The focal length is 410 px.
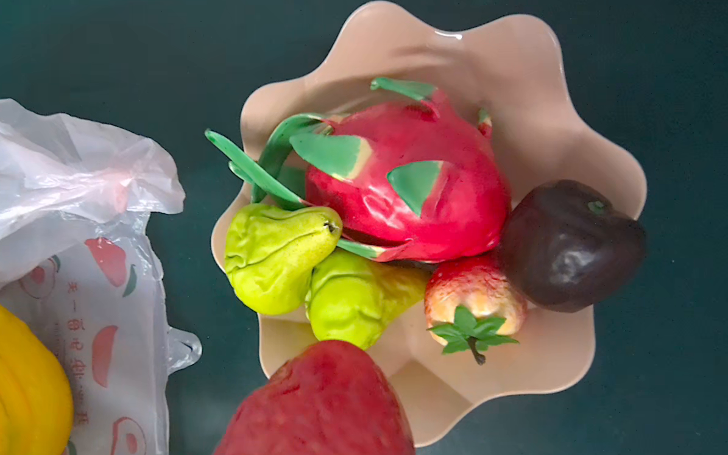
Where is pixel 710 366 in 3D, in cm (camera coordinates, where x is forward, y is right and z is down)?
(28.7, 20.5, 8.1)

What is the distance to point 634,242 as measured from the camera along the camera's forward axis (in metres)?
0.214

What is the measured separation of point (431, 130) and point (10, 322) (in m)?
0.388

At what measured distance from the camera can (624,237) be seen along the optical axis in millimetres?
213

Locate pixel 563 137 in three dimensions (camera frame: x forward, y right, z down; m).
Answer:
(0.271, 0.111, -0.047)

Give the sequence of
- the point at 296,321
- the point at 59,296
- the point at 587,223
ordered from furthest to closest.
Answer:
the point at 59,296, the point at 296,321, the point at 587,223

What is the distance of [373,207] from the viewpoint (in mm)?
233

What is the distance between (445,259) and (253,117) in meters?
0.155

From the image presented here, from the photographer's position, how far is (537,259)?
220mm

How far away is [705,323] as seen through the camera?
0.290m

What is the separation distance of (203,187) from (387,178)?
0.208 metres

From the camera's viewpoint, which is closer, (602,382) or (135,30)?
(602,382)

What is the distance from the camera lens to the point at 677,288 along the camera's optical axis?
295 mm

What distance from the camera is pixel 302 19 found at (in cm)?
36.1

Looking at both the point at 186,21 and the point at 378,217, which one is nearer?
the point at 378,217

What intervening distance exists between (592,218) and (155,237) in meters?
0.339

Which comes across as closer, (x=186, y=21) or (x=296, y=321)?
(x=296, y=321)

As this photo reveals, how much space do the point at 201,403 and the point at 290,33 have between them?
1.029 feet

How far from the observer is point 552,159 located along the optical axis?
278 mm

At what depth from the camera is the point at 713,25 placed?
0.310m

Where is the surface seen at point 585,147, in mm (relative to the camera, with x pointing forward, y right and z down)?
(261, 118, -40)

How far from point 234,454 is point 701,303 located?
31.4 cm

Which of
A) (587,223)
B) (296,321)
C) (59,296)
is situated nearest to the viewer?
(587,223)
